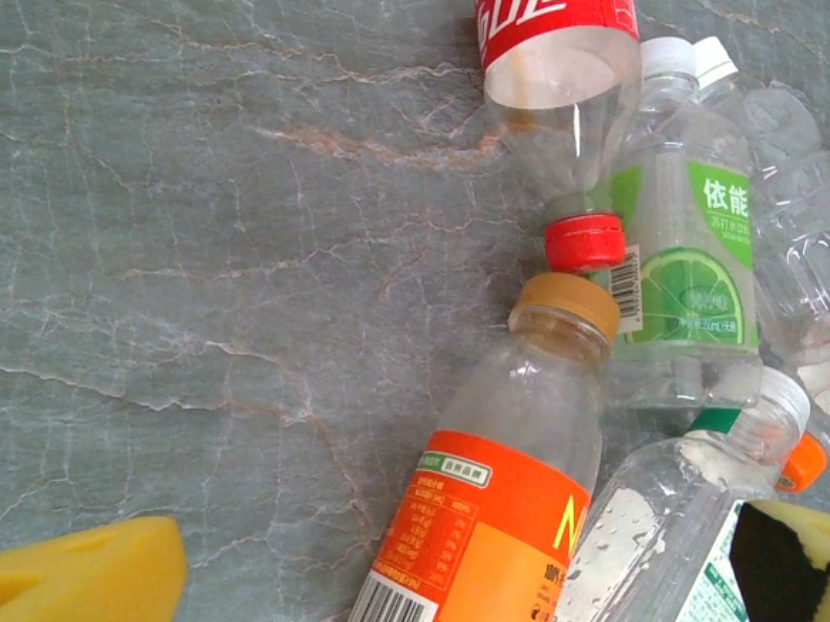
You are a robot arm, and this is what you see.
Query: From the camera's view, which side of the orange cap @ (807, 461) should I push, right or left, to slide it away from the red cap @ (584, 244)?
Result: left
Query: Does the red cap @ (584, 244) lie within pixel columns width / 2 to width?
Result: yes
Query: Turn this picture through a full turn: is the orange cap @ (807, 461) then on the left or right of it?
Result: right
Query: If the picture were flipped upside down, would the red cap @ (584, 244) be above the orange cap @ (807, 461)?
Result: no
